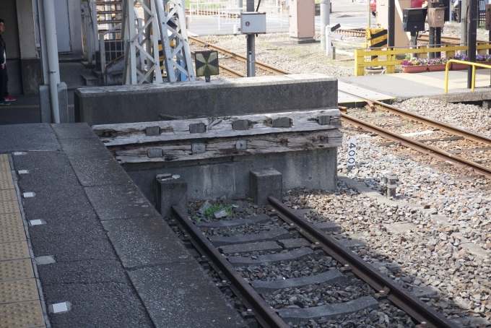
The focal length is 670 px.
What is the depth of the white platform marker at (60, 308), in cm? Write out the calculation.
Edges: (52, 309), (67, 306)
Real size across the line of sight: about 8.9 cm
Size in the image = sqrt((67 - 52)^2 + (309 - 306)^2) = 15 px
Depth = focal length * real size / size in the image = 670 * 8.9 / 15 = 397.5 cm
